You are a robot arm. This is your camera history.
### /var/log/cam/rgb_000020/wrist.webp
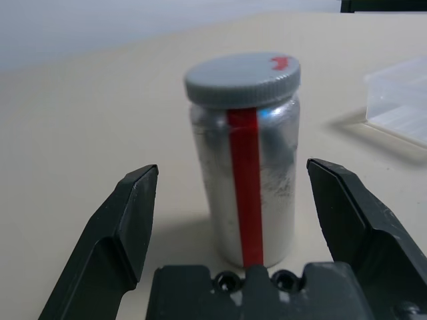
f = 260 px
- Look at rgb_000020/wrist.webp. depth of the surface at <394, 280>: 2.8 inches
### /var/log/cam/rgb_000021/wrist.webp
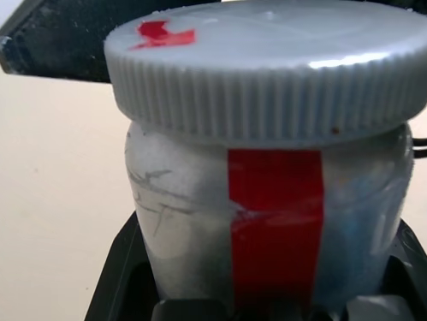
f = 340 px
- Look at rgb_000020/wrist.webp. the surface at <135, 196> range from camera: 3.8 inches
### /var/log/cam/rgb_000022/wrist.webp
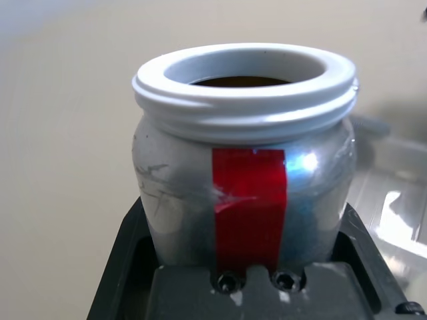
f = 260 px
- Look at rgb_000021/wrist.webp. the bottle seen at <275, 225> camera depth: 2.3 inches
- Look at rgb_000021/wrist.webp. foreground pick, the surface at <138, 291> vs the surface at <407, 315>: the surface at <407, 315>
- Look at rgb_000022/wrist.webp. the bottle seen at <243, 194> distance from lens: 2.2 inches
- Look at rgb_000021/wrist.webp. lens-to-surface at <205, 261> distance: 2.6 inches
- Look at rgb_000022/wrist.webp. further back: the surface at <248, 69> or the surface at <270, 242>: the surface at <248, 69>
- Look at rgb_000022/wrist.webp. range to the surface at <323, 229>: 2.6 inches
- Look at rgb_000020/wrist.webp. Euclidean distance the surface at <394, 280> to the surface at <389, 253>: 0.3 inches
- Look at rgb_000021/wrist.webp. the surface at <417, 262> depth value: 2.9 inches
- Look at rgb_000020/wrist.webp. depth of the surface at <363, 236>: 3.1 inches
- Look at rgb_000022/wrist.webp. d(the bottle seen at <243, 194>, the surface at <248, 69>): 2.0 inches
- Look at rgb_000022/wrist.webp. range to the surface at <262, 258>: 2.5 inches
